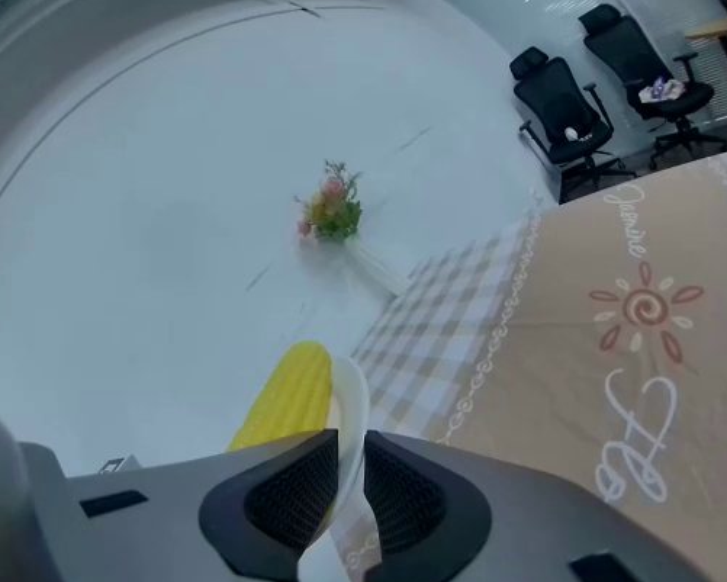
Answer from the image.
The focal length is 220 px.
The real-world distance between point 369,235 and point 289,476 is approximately 0.635 m.
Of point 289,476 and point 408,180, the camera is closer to point 289,476.
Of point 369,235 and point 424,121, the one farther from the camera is point 424,121.
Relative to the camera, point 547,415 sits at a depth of 0.130 m.
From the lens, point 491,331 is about 0.254 m away.
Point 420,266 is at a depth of 0.660 m.
